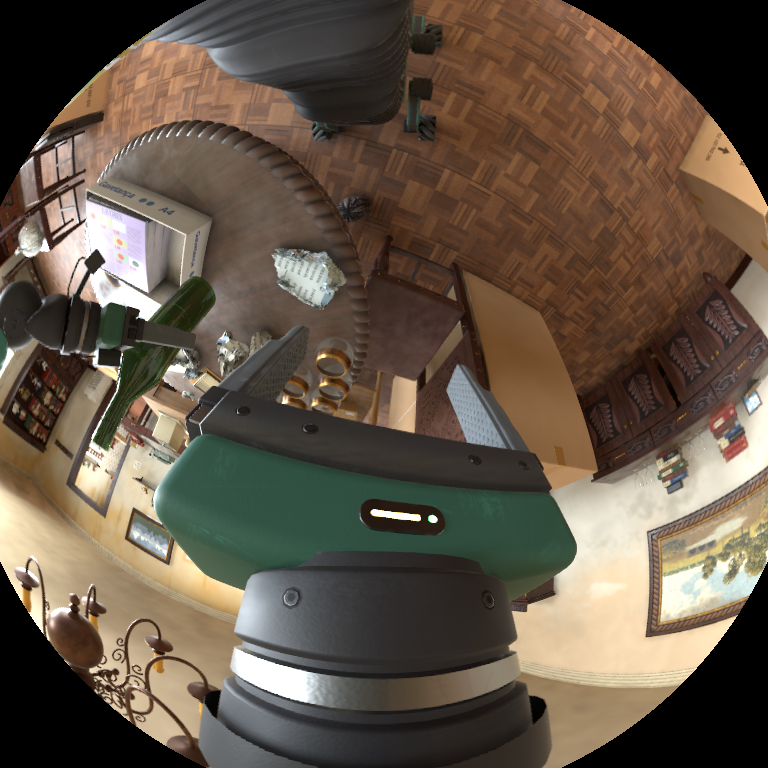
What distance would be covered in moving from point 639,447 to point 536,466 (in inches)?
77.52

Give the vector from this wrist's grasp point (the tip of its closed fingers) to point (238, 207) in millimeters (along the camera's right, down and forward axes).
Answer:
(-275, -318, 162)

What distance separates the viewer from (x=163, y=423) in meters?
1.177

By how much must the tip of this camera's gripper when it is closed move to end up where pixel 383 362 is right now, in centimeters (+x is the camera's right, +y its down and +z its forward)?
(0.0, -7.5, 91.2)

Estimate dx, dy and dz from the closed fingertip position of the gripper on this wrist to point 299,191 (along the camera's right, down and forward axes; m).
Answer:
(-0.144, -0.314, 0.149)

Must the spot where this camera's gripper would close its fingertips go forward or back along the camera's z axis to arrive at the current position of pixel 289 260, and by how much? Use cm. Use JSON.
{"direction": "forward", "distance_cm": 22.7}

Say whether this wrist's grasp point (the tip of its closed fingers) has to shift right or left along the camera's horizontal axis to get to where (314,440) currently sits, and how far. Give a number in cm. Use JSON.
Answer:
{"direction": "left", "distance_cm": 1.6}

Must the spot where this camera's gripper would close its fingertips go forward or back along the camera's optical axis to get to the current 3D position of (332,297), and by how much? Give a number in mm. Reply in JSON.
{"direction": "forward", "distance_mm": 317}

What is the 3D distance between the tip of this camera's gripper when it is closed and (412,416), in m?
1.118

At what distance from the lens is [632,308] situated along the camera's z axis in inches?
41.41

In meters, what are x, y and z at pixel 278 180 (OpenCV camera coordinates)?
(-0.181, -0.350, 0.313)

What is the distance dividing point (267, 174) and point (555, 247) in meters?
1.285

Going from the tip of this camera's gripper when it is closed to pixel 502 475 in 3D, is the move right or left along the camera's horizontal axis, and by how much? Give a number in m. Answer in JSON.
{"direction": "right", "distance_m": 0.038}

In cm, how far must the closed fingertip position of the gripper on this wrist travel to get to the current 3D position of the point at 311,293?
35.7

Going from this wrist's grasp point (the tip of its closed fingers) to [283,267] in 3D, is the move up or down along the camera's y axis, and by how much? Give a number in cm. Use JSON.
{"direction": "up", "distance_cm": 20.4}

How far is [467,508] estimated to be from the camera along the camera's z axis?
55 millimetres

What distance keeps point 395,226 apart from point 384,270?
0.400 metres

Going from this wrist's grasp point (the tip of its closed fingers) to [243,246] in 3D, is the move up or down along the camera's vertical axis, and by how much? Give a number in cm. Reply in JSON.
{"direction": "up", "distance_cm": 26.6}

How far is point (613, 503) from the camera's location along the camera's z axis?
4.491 ft

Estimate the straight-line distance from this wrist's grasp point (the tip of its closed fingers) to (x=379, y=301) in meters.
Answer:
0.718
